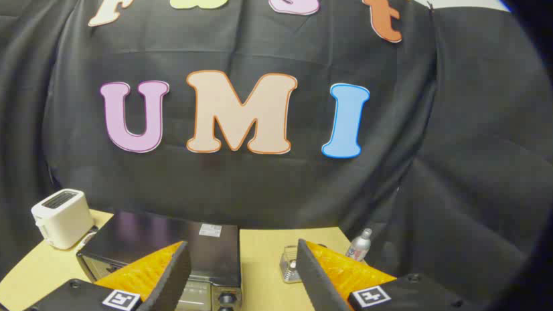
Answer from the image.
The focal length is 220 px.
Is the toaster oven seen at (214, 259) in excess of 60 centimeters from the lens?
no
How far is the small bottle seen at (360, 245) from me, looking through this camera? Report lengths in centimeters.
approximately 53.5 centimeters
distance from camera to the tabletop seen at (255, 290)? Report lengths in centimeters.
approximately 48.2 centimeters
How far is the tabletop seen at (255, 290) located from point (258, 103)? Report lengths in centimeters.
approximately 64.6 centimeters
